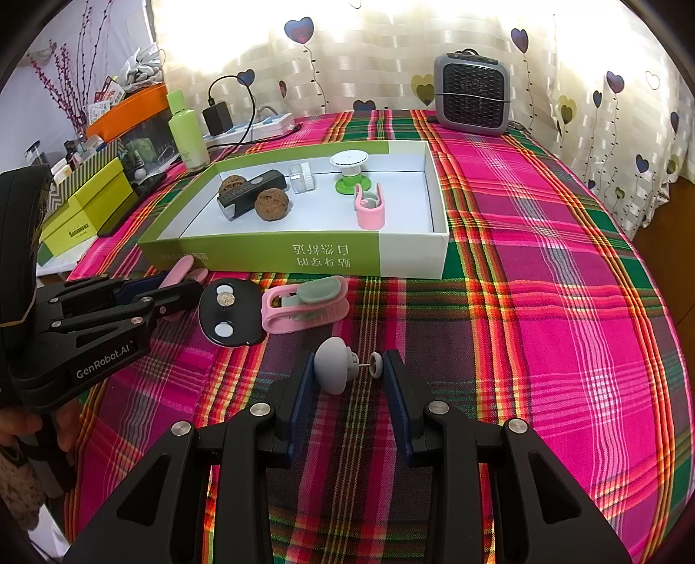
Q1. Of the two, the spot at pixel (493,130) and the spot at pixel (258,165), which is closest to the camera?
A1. The spot at pixel (258,165) is the nearer one.

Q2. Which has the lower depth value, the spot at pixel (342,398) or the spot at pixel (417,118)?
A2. Should be the spot at pixel (342,398).

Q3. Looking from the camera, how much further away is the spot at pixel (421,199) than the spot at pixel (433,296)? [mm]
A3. My estimate is 61 millimeters.

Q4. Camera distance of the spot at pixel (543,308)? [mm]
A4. Approximately 129 millimeters.

